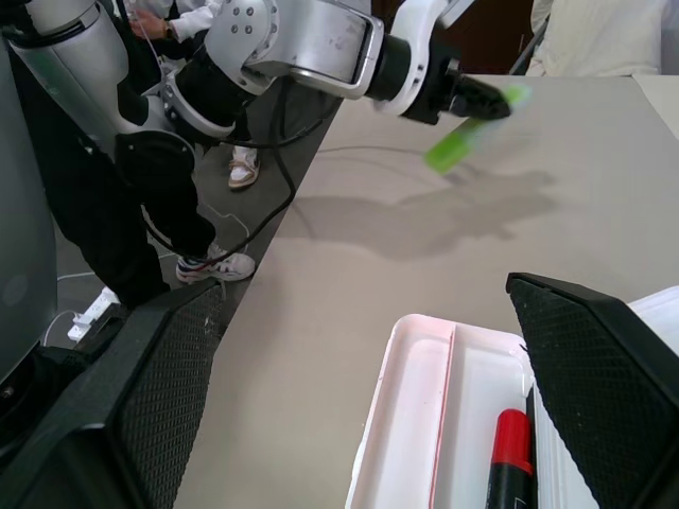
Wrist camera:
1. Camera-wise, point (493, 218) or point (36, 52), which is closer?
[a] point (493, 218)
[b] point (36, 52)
[b]
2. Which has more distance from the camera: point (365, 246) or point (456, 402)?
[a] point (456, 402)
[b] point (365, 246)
[b]
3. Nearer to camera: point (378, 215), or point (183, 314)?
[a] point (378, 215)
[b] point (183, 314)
[b]
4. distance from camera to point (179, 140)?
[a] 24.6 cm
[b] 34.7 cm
[b]
